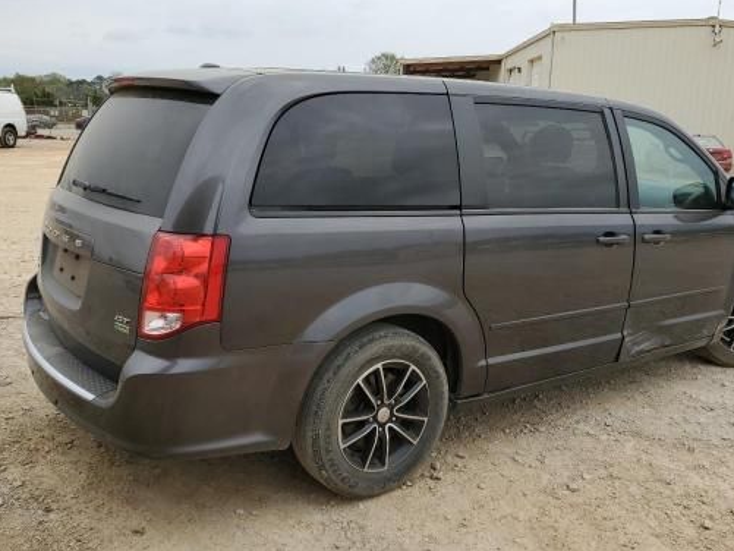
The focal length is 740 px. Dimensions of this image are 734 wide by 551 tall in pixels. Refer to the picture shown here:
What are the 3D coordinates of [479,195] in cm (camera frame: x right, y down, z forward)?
(51, -36, 332)

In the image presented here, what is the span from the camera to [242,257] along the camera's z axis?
267cm

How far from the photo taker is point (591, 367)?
3934 millimetres

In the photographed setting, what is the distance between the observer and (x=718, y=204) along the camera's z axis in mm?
4424

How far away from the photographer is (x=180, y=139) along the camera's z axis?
9.35 feet

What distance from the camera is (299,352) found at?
2.84 meters

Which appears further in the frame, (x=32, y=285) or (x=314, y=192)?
(x=32, y=285)

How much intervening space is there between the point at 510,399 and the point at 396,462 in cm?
97

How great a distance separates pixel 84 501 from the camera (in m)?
3.14

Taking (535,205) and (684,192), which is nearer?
(535,205)

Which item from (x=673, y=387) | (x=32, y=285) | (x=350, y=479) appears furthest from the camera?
(x=673, y=387)

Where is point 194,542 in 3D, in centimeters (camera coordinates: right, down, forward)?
(-66, 103, 289)

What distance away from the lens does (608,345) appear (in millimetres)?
3946

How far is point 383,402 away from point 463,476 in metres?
0.59

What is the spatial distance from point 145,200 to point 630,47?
28836mm

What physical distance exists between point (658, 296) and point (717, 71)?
27083mm

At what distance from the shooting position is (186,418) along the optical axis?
2.70 m

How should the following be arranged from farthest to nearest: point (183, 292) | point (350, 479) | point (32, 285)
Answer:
point (32, 285) > point (350, 479) > point (183, 292)

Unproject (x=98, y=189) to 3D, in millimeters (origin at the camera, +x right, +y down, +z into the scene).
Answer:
(-1119, -358, 3152)

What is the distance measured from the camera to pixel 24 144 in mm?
29734

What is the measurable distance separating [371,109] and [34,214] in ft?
31.8

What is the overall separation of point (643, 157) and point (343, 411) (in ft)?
7.45

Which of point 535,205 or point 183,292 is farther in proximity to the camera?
point 535,205
